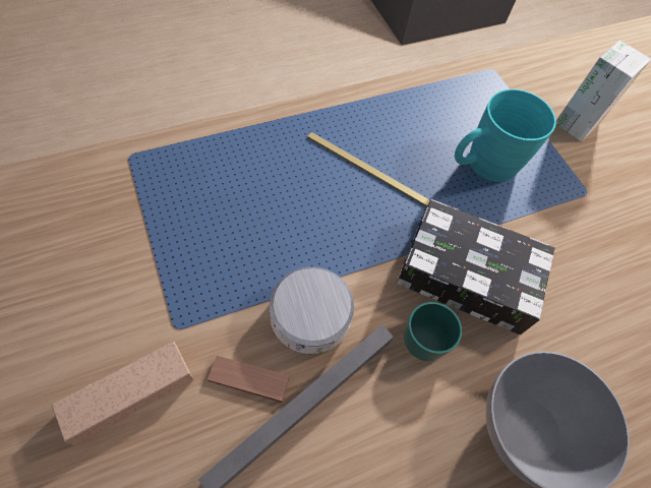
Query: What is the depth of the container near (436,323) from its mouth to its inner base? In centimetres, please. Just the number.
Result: 3.5
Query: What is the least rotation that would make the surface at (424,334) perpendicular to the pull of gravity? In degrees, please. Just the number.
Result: 0
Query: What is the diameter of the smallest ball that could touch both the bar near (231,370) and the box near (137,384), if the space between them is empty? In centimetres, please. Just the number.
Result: 1.4
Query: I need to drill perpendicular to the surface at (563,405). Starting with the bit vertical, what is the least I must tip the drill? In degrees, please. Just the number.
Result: 42
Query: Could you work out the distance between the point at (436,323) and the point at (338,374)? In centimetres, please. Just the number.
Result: 12.7
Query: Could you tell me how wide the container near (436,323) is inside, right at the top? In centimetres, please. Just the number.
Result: 4.9
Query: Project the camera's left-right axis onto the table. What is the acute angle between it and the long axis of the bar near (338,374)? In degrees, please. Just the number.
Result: 41
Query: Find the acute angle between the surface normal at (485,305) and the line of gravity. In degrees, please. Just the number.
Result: 90
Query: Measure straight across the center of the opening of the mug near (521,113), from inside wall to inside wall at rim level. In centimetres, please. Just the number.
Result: 7.6
